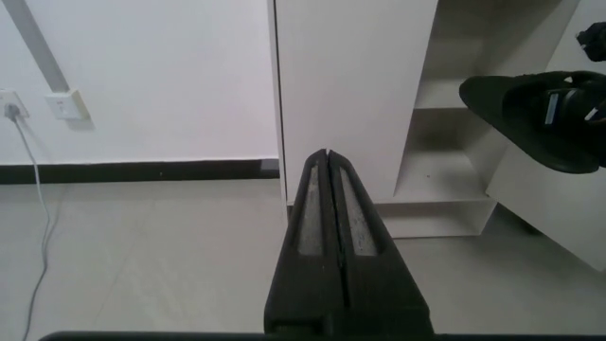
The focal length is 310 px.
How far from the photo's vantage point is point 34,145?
2.408 feet

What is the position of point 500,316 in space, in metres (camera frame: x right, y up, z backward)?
(0.366, -0.263, -0.550)

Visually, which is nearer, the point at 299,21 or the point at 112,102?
the point at 299,21

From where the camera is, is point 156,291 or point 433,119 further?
point 433,119

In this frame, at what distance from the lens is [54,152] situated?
0.74 m

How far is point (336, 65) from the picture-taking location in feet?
1.39

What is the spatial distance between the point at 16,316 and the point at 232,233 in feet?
1.33

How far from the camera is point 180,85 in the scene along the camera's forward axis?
2.164ft

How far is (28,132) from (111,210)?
26.4 centimetres

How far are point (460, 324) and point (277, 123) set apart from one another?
1.576ft

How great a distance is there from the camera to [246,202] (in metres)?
0.74

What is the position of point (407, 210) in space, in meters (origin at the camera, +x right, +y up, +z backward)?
(0.243, -0.085, -0.690)

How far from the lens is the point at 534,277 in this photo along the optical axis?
608 mm

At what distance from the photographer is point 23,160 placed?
75.4cm

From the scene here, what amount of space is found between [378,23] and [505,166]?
35.2 cm

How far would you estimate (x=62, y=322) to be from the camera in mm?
540

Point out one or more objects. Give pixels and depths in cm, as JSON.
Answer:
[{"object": "black slippers", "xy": [530, 104], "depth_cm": 31.1}]

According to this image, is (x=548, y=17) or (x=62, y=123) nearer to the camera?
(x=548, y=17)
